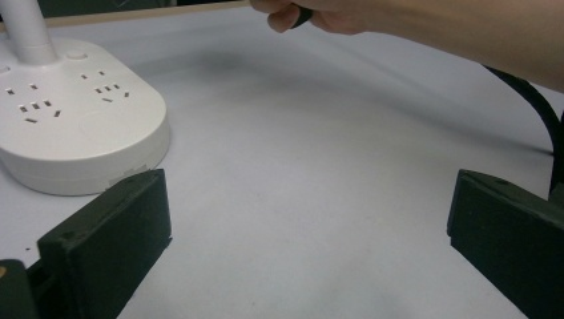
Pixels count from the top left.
Which of these is closer to the viewer: the spot at (41, 173) or the spot at (494, 174)?
spot at (41, 173)
Which of the spot at (363, 130) and the spot at (220, 189) is at the greater distance from the camera?
spot at (363, 130)
The spot at (270, 60) or the spot at (154, 108), which one's closer?
spot at (154, 108)
Camera-to-spot at (342, 219) range, in centimeters? Just the number.
19.3
